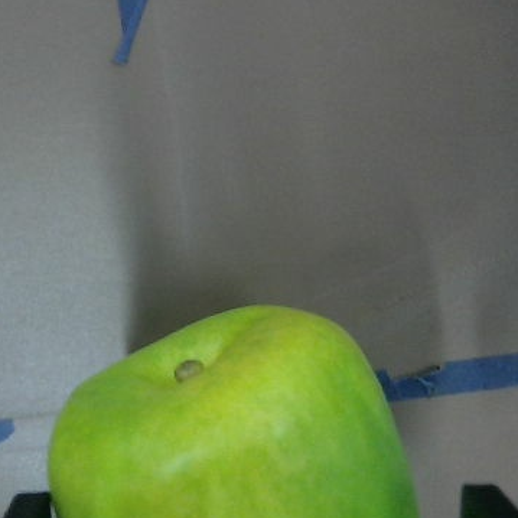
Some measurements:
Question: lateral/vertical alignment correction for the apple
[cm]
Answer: left 0.6, up 2.3

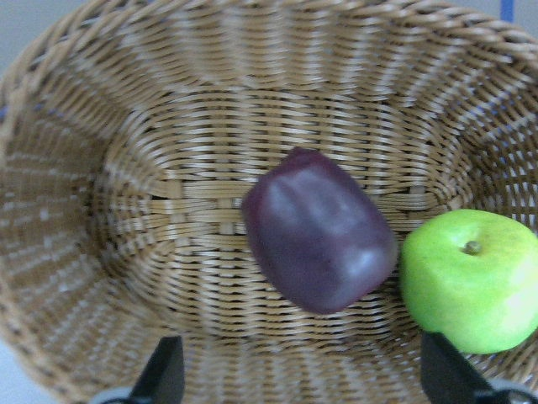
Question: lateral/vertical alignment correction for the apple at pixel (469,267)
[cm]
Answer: right 9.6, up 1.6

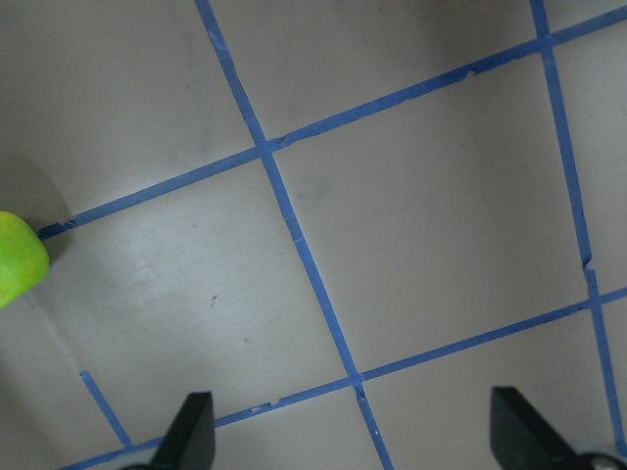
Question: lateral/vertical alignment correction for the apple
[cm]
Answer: left 23.8, up 1.4

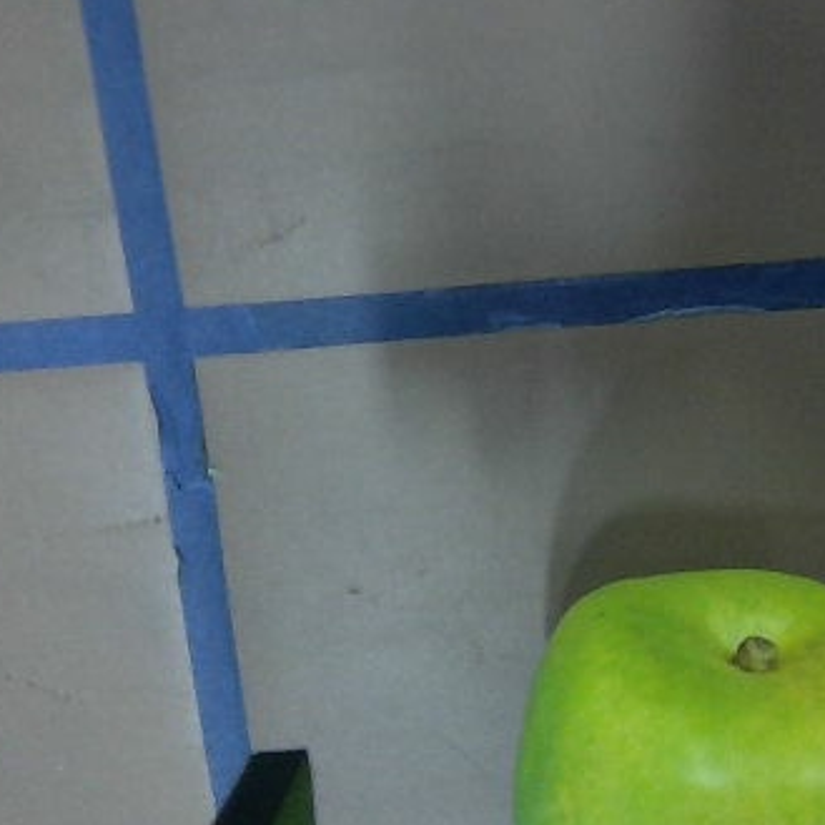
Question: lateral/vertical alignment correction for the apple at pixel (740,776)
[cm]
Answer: right 1.3, down 0.9

